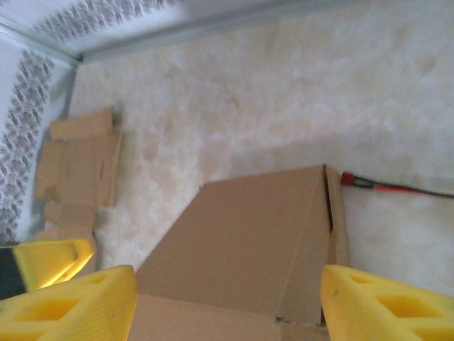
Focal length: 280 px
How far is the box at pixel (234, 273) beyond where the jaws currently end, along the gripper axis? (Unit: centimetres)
The box at pixel (234, 273) is 7.3 centimetres ahead.
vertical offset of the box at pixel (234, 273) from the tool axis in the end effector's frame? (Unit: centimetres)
Shift 7.2 centimetres down.
